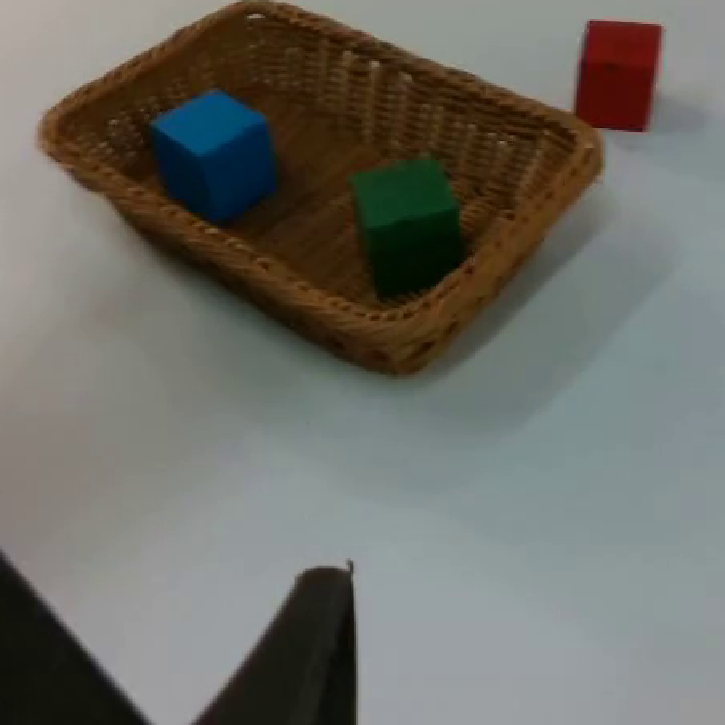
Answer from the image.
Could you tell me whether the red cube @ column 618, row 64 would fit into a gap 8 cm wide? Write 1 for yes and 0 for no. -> 1
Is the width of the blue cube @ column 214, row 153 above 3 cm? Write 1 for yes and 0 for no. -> 1
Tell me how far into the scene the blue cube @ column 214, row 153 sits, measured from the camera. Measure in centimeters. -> about 55 cm
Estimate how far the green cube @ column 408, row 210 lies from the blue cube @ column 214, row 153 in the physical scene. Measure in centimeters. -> about 13 cm
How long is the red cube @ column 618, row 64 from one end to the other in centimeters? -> about 7 cm
